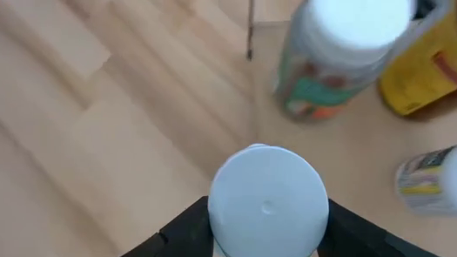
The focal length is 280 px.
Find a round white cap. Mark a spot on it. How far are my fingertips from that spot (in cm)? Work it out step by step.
Where the fingertips would meet: pixel (266, 207), depth ≈ 10.9 cm
Round white cap: pixel (268, 206), depth ≈ 9.0 cm
Forward = object depth - fingertip depth = 9.0 - 10.9 = -1.9 cm
Right of the fingertips ≈ -0.1 cm
Down from the fingertips ≈ -0.4 cm
Total distance = sqrt(forward^2 + right^2 + down^2) = sqrt((-1.9)^2 + (-0.1)^2 + (-0.4)^2) = 1.9 cm
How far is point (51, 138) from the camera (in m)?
0.291
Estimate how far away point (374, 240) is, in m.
0.069
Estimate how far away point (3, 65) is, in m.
0.303
